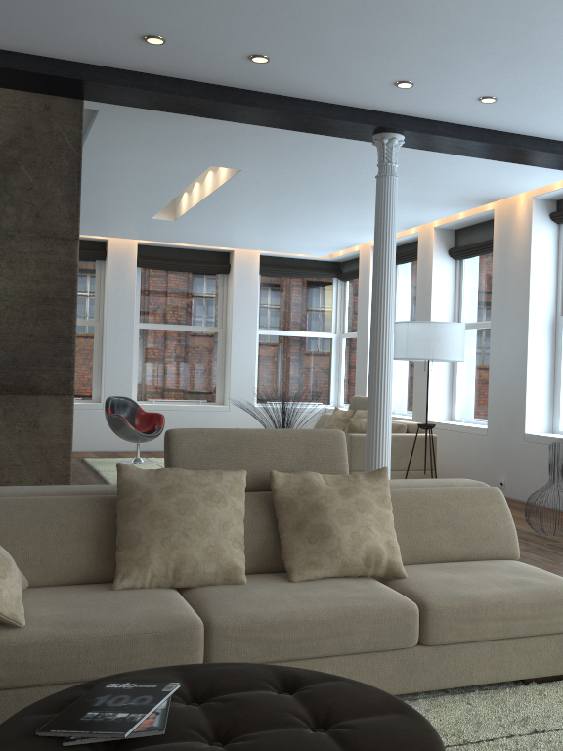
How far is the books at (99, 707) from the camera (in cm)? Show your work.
Opposite edges: (36, 734), (180, 684)
Actual size: about 36.1 cm
Apparent size = sqrt((180 - 36)^2 + (734 - 684)^2) = 152 px
Focal length: about 870 px
Depth = focal length * actual size / apparent size = 870 * 36.1 / 152 = 206.6 cm
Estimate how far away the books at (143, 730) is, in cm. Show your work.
Opposite edges: (62, 744), (171, 701)
Actual size: about 27.6 cm
Apparent size = sqrt((171 - 62)^2 + (744 - 701)^2) = 117 px
Depth = focal length * actual size / apparent size = 870 * 27.6 / 117 = 205.2 cm
